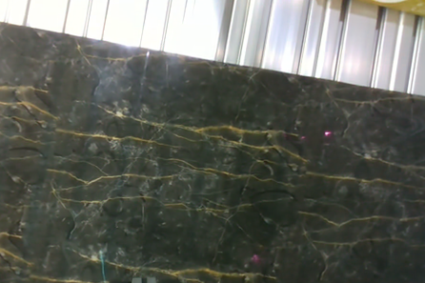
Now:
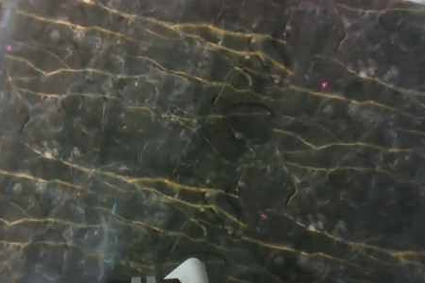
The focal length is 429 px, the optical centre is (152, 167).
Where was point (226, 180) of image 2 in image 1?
[262, 263]
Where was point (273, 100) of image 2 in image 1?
[293, 186]
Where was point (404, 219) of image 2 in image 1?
[423, 280]
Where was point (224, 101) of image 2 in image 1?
[251, 191]
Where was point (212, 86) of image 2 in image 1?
[239, 178]
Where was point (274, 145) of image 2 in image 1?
[301, 226]
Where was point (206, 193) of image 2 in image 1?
[245, 278]
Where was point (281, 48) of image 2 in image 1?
[294, 140]
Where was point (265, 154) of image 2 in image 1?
[294, 235]
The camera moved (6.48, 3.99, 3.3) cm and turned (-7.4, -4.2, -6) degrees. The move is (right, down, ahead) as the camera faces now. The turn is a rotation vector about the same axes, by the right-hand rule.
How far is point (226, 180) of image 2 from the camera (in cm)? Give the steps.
In image 1: (262, 263)
Lens distortion: small
Corrected for the turn = (262, 263) rotated by (7.4, 4.2, 6) degrees = (286, 220)
Parallax in x = 286 - 226 = 60 px
Pixels from centre = 286 - 152 = 134 px
Depth = (focal length * move right - pixels from centre * move ahead) / parallax = (429 * 6.48 - 134 * 3.3) / 60 = (2779.92 - 442.2) / 60 = 2337.72 / 60 = 39.0 cm
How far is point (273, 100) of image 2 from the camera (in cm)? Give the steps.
In image 1: (293, 186)
Lens distortion: small
Corrected for the turn = (293, 186) rotated by (7.4, 4.2, 6) degrees = (329, 147)
Parallax in x = 329 - 273 = 56 px
Pixels from centre = 329 - 152 = 177 px
Depth = (focal length * move right - pixels from centre * move ahead) / parallax = (429 * 6.48 - 177 * 3.3) / 56 = (2779.92 - 584.1) / 56 = 2195.82 / 56 = 39.2 cm
